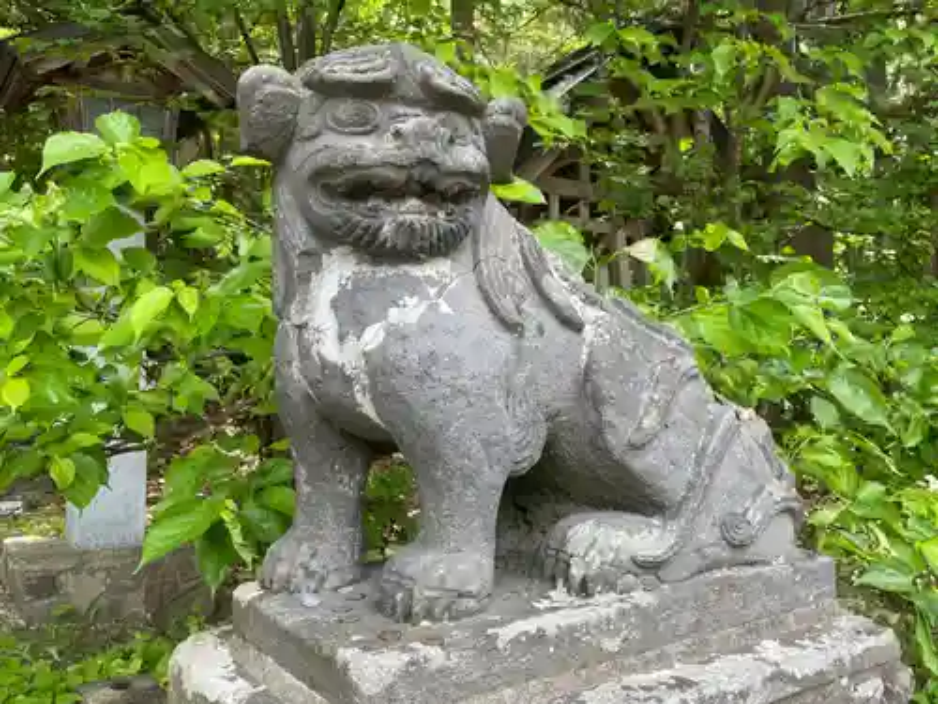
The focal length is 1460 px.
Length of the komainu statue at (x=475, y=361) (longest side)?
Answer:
Estimated 0.85 m.
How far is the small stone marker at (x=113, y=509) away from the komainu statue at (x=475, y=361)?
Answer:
Just about 2.91 m.
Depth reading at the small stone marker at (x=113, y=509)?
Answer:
4.50 m from the camera.
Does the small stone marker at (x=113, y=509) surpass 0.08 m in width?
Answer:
yes
